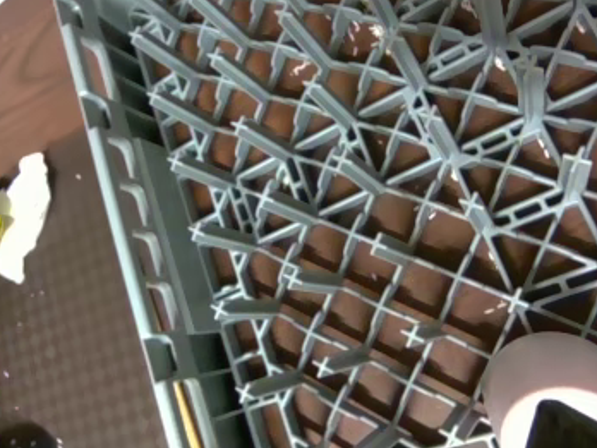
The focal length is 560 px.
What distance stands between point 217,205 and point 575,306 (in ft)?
0.84

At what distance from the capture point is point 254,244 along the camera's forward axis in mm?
424

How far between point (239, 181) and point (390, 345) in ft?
0.55

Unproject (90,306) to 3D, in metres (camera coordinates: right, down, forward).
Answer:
(-0.192, 0.076, 0.494)

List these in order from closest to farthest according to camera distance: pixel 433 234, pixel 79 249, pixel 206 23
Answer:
pixel 433 234 → pixel 206 23 → pixel 79 249

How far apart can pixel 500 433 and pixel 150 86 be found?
0.38m

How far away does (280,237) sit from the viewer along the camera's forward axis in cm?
42.1

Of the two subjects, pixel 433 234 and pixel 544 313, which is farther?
pixel 433 234

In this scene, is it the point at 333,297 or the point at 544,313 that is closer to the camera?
the point at 544,313

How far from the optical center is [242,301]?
0.40 m

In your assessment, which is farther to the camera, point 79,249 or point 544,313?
point 79,249

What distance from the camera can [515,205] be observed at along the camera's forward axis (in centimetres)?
36.0

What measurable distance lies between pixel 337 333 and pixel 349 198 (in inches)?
3.82

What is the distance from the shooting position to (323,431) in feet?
1.29

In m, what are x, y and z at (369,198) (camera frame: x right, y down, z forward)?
(0.049, -0.017, 0.397)

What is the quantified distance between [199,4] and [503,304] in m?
0.29

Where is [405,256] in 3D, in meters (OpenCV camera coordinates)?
(0.070, 0.022, 0.380)

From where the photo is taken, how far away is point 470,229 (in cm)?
37.4

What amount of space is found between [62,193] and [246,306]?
0.25 metres

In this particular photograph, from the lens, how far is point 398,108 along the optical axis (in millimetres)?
402

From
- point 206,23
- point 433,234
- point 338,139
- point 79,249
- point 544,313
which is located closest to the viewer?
point 544,313

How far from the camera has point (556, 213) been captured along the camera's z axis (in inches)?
13.81

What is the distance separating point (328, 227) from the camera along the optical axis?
1.347ft
